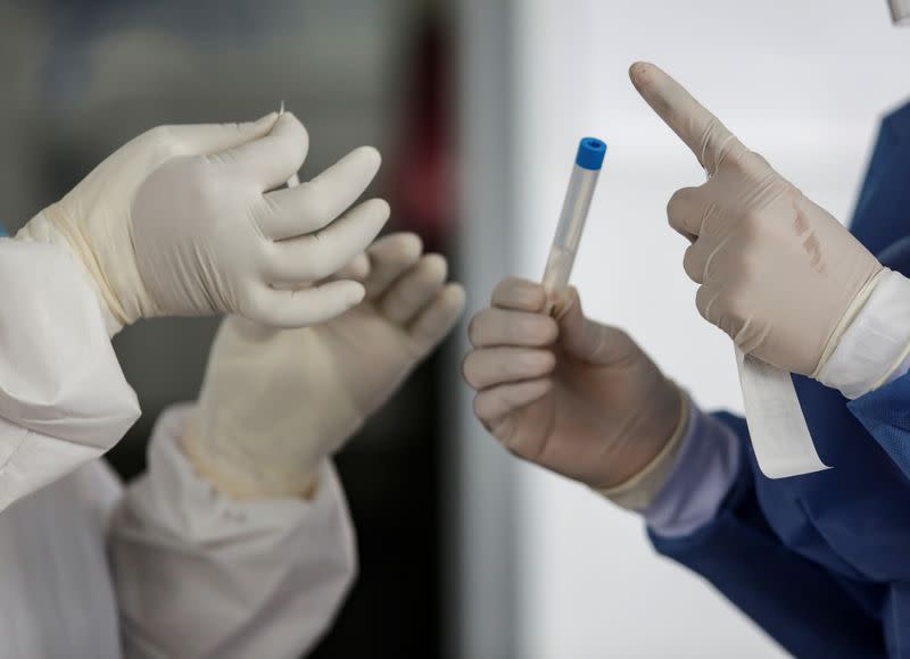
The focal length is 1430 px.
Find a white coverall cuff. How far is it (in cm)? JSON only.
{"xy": [208, 497], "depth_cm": 85.5}
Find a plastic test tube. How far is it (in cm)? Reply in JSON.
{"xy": [573, 214], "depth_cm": 73.7}
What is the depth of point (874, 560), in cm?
74.6
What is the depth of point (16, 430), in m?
0.669
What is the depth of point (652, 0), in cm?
128.0
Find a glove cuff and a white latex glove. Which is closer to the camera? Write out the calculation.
Glove cuff: pixel (242, 473), depth ≈ 86.2 cm
White latex glove: pixel (218, 225), depth ≈ 68.4 cm
Depths: 68.4 < 86.2
Closer to the camera: white latex glove
